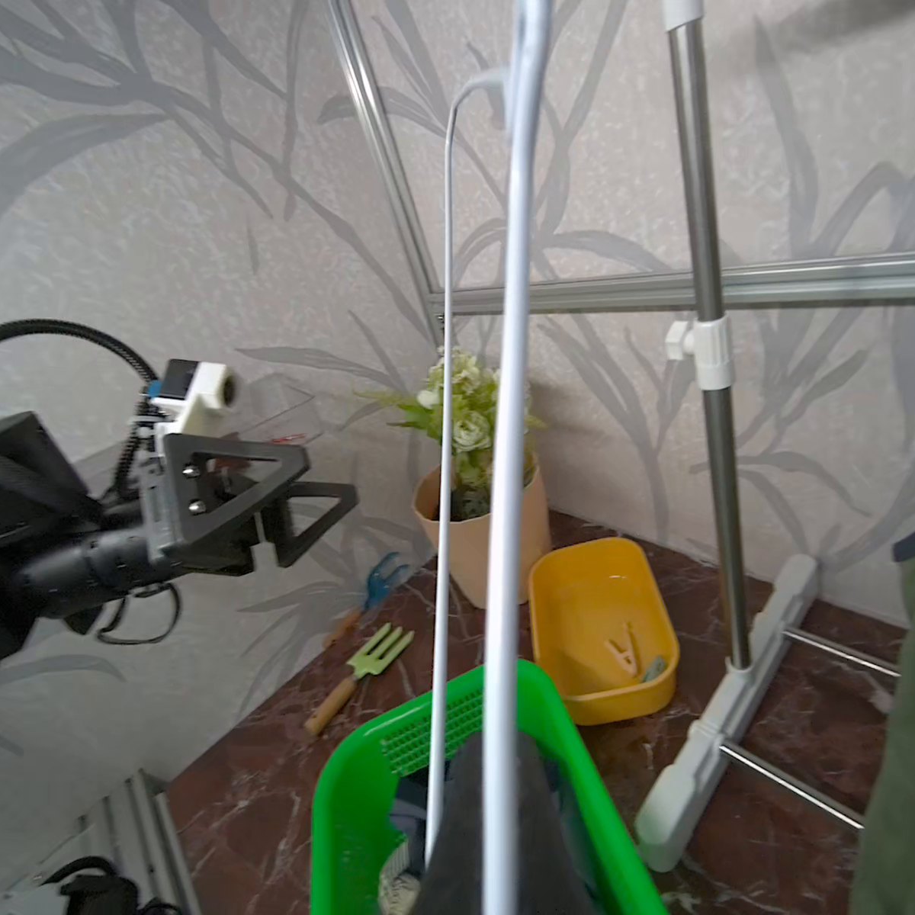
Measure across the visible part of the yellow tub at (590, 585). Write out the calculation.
Physical span ≈ 24.8 cm
Edge pixels: (579, 543), (623, 719)
Apparent span = sqrt((623 - 579)^2 + (719 - 543)^2) = 181 px
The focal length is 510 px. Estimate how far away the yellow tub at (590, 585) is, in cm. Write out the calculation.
Depth = focal length * physical span / apparent span = 510 * 24.8 / 181 = 69.9 cm
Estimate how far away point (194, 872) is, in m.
0.60
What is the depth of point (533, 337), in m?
0.81
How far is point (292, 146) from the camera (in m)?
0.75
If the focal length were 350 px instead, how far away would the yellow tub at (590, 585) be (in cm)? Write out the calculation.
Depth = focal length * physical span / apparent span = 350 * 24.8 / 181 = 48.0 cm
